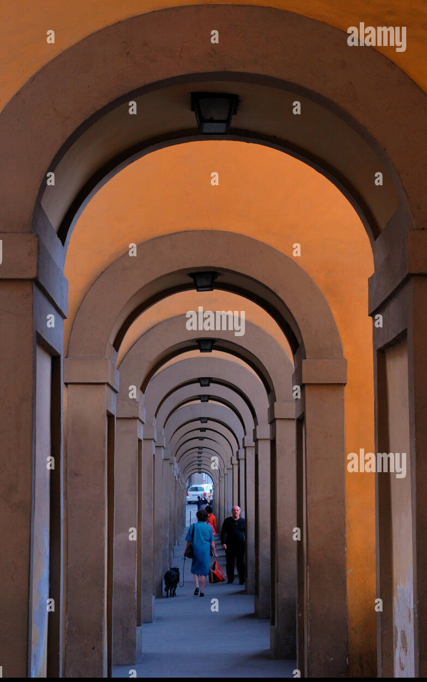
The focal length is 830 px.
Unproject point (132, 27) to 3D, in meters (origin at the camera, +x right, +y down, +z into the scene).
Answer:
(-0.43, -1.66, 4.42)

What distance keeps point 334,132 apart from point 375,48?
25.1 inches

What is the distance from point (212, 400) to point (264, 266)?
15955mm

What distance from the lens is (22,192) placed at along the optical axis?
4.20 m

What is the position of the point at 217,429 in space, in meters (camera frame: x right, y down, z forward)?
(0.14, 3.22, 30.35)

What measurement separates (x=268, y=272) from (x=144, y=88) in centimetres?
420

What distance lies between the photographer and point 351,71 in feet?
14.4

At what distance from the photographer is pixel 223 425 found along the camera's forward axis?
26527 millimetres

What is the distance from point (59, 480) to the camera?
5.02 meters

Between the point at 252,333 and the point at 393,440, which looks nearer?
the point at 393,440

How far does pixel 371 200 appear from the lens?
5.26 m

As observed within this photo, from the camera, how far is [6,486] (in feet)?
13.1

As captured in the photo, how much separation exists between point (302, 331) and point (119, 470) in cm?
367

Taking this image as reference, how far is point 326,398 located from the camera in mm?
7963

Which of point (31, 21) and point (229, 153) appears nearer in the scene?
point (31, 21)

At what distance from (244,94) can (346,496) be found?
433 cm

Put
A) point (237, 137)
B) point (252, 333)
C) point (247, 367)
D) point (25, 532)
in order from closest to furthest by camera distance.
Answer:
point (25, 532)
point (237, 137)
point (252, 333)
point (247, 367)

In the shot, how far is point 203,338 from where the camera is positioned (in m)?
12.6

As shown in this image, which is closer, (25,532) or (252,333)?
(25,532)

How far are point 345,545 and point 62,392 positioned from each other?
12.7 ft

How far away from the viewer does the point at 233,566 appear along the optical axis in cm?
2015

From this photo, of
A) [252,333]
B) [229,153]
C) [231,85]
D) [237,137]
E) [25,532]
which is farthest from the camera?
[252,333]

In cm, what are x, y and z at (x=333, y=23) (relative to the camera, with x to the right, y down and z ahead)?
(64, -169, 443)
